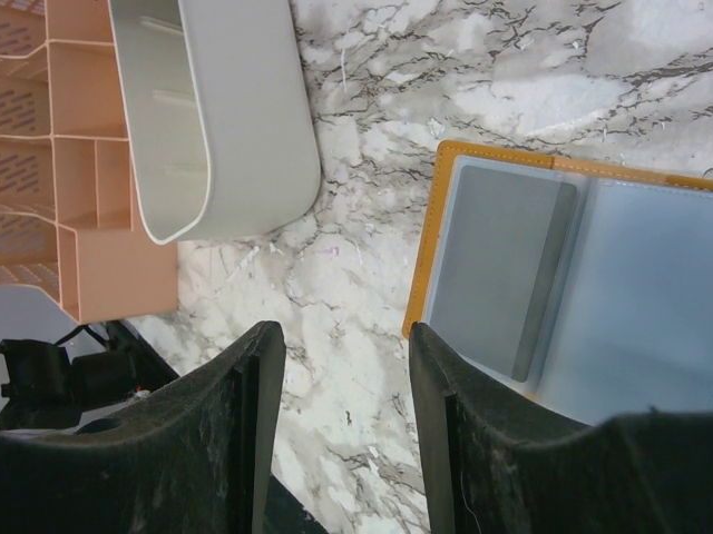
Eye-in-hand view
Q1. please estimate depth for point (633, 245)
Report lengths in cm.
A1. 17.8 cm

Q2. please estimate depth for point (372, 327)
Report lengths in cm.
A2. 28.5 cm

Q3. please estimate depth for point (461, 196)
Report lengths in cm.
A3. 21.7 cm

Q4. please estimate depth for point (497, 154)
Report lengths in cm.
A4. 21.5 cm

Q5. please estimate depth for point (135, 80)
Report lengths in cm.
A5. 33.4 cm

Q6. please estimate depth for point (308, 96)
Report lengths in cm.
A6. 31.0 cm

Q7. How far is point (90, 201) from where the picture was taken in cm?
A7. 44.9 cm

